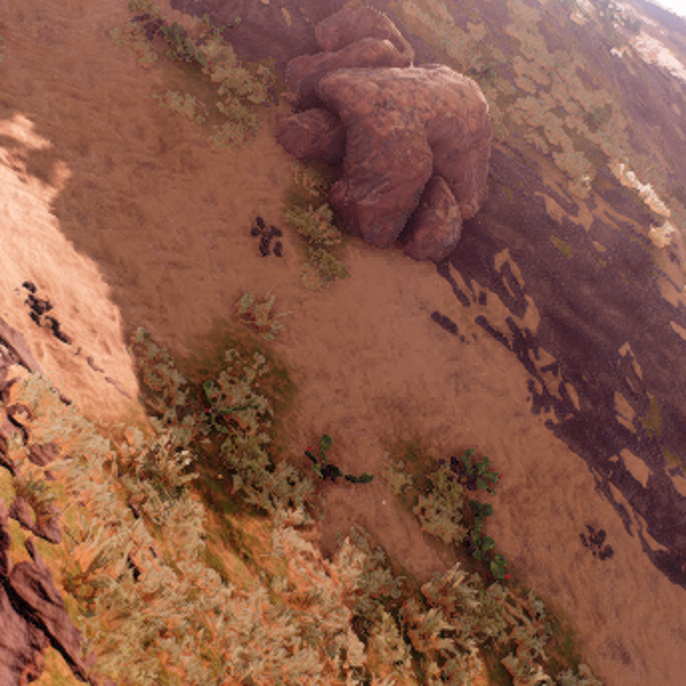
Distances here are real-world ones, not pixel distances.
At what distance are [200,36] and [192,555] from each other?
1014cm

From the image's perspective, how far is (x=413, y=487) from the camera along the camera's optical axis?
324 inches

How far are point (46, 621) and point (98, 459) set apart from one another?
4.78ft

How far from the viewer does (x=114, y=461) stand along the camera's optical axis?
4244 mm

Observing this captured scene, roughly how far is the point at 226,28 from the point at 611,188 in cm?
983

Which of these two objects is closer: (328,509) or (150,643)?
(150,643)

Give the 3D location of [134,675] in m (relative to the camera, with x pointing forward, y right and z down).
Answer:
(3.33, -1.04, 1.62)

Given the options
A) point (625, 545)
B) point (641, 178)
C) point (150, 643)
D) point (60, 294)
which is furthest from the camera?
point (641, 178)

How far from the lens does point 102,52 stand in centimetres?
971

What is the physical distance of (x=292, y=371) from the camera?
796 centimetres

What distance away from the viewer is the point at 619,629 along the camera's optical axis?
9459 mm

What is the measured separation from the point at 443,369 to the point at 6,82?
7.38 metres

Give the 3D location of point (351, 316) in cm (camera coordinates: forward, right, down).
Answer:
(969, 13, -45)

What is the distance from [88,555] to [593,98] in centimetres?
1935

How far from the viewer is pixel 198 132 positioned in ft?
32.8

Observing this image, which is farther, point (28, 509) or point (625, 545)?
point (625, 545)

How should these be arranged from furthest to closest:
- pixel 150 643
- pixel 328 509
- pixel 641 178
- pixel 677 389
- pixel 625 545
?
pixel 641 178 > pixel 677 389 > pixel 625 545 > pixel 328 509 > pixel 150 643

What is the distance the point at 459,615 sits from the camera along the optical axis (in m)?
7.00

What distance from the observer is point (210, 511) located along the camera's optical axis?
528cm

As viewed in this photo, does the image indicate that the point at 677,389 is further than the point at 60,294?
Yes

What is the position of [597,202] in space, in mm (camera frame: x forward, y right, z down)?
(14730, 5902, -3328)

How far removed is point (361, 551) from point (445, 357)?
4.70m

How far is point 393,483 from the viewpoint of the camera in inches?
310
